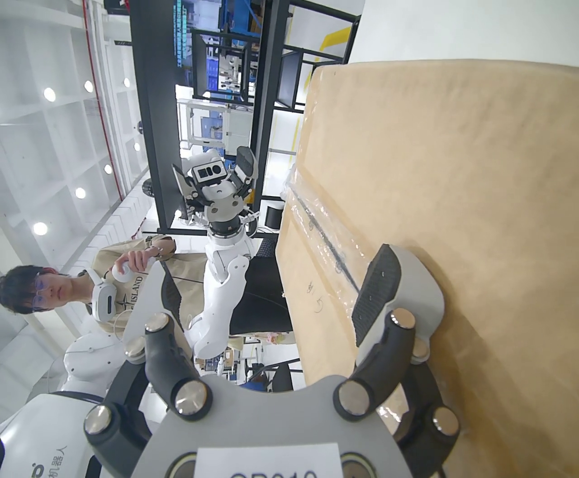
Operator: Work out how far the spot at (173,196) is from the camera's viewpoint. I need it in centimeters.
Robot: 84.0 centimeters or so.
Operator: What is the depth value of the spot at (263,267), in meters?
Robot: I'd say 0.975 meters.
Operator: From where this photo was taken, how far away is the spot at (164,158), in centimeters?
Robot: 71.1 centimeters or so.
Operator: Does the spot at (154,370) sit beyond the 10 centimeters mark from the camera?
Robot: no
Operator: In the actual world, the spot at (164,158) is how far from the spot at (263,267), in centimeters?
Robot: Around 56.7 centimeters, point to point.
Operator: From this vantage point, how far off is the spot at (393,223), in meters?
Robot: Somewhere near 0.106 meters.
